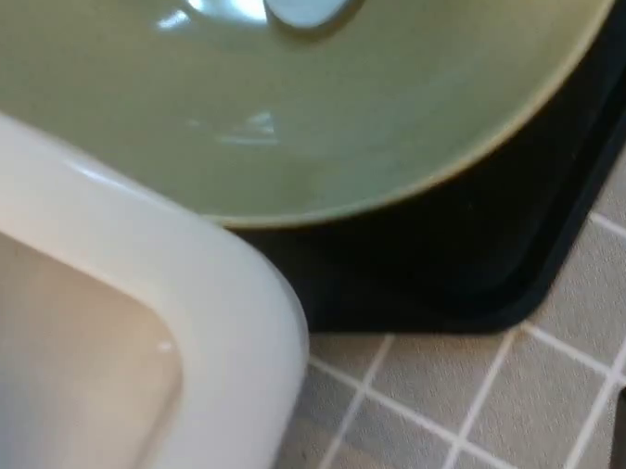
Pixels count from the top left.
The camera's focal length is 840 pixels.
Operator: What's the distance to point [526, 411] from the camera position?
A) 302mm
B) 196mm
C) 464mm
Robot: A
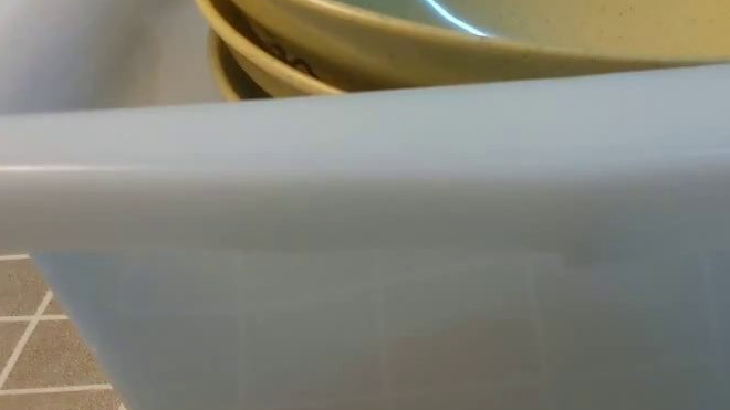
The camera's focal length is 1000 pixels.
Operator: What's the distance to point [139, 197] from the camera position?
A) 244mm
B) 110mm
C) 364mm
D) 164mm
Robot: D
